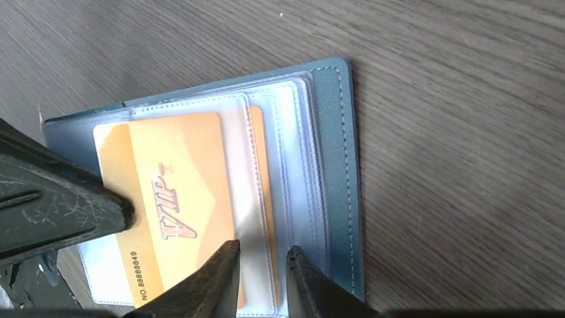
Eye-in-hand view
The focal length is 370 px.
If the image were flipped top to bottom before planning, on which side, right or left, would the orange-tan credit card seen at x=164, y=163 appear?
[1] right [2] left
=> 2
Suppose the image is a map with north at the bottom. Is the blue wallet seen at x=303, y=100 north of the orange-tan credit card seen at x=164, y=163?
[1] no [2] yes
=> 1
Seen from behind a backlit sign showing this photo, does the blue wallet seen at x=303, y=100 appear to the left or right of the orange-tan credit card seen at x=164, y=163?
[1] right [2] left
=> 2
